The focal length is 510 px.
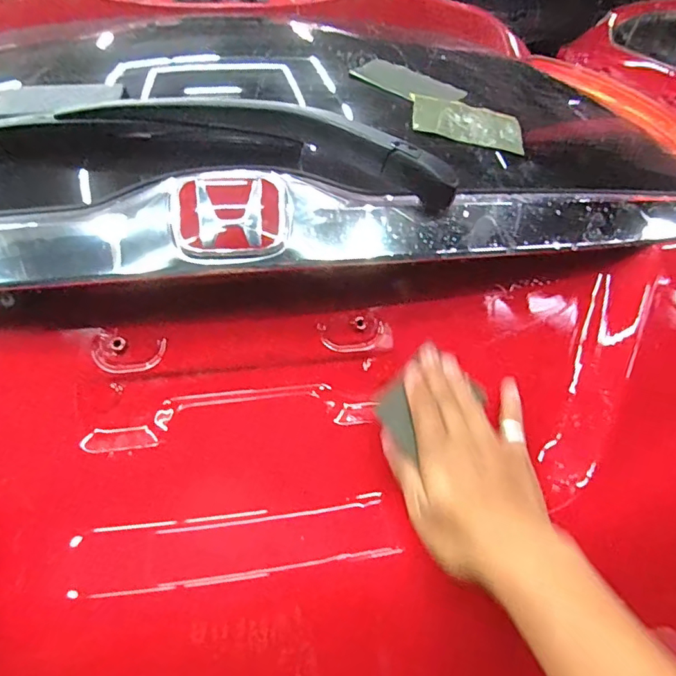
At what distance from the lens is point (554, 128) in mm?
558

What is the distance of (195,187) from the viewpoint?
0.409m

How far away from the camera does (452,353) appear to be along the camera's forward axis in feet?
1.517

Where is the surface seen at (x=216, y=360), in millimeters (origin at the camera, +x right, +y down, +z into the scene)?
(-106, 20, 442)

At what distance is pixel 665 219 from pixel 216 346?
18.64 inches

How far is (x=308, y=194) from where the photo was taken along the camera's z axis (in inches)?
16.91

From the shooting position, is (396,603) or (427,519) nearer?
(427,519)

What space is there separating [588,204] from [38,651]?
24.86 inches

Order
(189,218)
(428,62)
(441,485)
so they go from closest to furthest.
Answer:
(441,485), (189,218), (428,62)

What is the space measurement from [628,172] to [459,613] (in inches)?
19.25

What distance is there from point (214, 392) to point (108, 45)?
595mm

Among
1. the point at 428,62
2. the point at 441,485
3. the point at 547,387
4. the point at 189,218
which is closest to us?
the point at 441,485

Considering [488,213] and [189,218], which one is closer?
[189,218]

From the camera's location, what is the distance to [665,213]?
1.740 feet

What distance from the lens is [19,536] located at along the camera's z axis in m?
0.421

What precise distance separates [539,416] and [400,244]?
0.194 metres

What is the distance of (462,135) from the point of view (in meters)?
0.521

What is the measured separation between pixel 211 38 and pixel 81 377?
1.965ft

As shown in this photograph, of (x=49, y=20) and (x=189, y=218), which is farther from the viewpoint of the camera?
(x=49, y=20)

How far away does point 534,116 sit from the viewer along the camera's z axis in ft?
1.870

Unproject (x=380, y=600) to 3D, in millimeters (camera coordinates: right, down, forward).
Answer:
(41, 250, 482)

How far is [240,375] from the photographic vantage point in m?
0.443

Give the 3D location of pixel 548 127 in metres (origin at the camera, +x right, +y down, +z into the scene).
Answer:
(0.232, -0.232, 0.557)
